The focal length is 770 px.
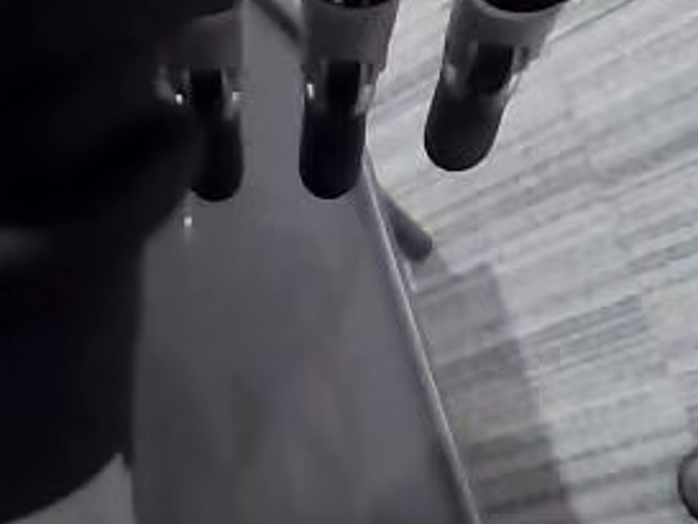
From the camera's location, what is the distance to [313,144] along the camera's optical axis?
0.543 ft

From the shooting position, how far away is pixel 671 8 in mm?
637

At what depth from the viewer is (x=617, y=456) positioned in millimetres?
583

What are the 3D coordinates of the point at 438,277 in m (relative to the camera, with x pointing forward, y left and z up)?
(0.663, -0.071, -0.013)

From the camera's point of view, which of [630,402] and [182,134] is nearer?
[182,134]

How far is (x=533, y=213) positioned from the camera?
25.29 inches

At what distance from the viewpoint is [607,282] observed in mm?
612

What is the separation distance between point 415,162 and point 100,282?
0.643 metres

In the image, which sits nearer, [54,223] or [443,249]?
[54,223]

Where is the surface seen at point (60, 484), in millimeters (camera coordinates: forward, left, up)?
(62, 25, -19)

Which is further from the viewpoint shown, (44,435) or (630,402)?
(630,402)

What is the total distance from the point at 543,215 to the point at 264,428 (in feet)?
1.427

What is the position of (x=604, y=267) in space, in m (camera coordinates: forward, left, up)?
(0.615, -0.184, -0.006)

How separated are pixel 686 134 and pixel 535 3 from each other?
0.545 metres

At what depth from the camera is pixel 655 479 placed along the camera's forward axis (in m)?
0.571

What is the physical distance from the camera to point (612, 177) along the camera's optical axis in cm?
62.6

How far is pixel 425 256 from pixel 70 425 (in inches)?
24.18

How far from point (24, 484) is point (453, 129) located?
0.401ft

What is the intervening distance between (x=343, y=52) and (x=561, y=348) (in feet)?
1.664

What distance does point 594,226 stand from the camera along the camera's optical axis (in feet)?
2.045

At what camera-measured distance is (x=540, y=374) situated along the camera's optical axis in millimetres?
616
